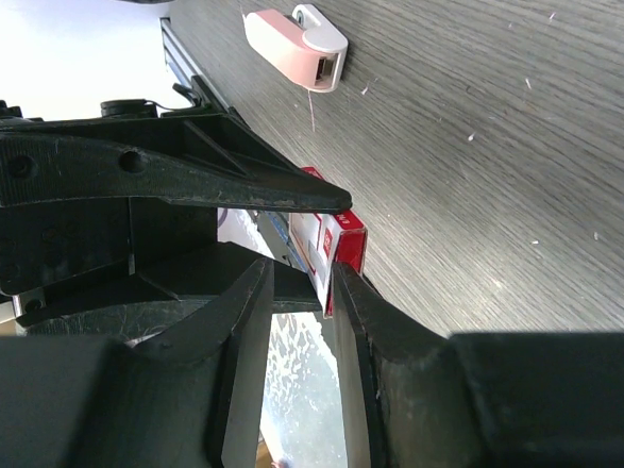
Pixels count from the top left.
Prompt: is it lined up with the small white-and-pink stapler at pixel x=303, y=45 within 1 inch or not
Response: yes

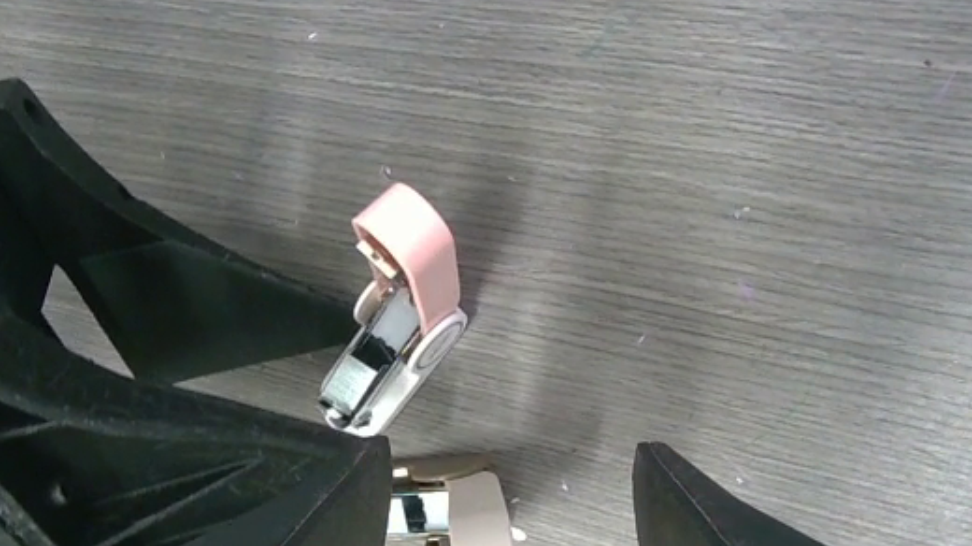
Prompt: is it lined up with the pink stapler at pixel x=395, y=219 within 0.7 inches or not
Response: no

